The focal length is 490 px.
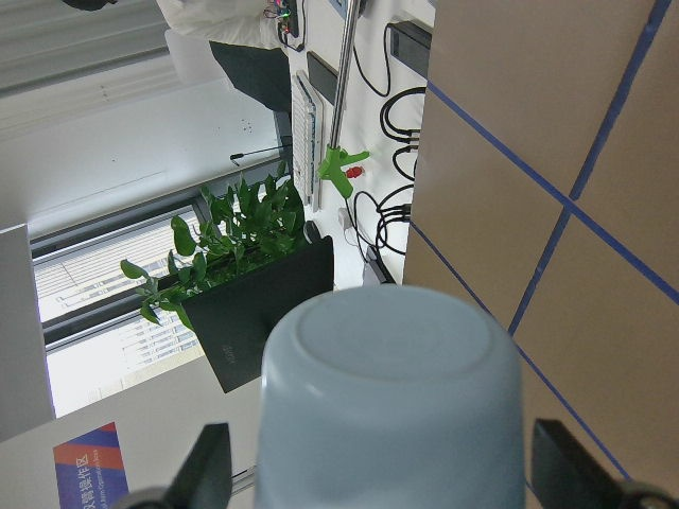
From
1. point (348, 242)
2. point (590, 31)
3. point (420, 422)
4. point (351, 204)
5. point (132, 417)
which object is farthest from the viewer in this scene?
point (132, 417)

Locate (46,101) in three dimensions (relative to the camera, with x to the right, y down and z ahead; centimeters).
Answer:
(-189.5, -98.4, 315.1)

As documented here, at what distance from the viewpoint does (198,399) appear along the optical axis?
8.251 ft

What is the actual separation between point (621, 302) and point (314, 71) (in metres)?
0.848

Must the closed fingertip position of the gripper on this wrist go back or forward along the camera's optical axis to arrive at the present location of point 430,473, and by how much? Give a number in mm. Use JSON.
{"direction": "back", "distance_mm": 55}

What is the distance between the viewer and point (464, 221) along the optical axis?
2.094 feet

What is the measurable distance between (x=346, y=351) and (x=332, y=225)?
1.321m

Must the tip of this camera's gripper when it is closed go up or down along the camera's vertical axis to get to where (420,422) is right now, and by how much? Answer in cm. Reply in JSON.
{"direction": "up", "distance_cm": 2.2}

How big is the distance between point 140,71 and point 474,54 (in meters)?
3.316

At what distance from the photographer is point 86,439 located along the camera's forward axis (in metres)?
2.392

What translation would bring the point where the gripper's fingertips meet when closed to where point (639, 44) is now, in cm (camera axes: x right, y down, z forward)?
(19.7, -20.6, 18.4)

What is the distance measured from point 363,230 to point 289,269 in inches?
11.32

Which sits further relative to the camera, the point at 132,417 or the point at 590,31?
the point at 132,417

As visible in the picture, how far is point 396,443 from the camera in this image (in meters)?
0.103

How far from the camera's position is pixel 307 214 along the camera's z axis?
64.47 inches

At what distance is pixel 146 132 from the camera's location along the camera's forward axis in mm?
3570

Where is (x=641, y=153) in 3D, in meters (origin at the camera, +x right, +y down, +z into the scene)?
(0.228, -0.077, 0.374)

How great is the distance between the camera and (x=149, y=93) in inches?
134.07

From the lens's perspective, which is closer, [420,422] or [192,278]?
[420,422]

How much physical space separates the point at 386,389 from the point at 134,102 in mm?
3749

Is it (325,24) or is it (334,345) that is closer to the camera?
(334,345)

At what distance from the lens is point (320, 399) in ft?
0.351

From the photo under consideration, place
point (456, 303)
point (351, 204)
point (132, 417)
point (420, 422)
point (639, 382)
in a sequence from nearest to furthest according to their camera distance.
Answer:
point (420, 422) < point (456, 303) < point (639, 382) < point (351, 204) < point (132, 417)

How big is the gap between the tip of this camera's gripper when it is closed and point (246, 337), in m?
0.970

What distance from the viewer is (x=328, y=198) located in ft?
4.496

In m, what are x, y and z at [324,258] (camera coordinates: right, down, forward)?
(-0.037, 0.008, 1.026)

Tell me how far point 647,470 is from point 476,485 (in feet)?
1.674
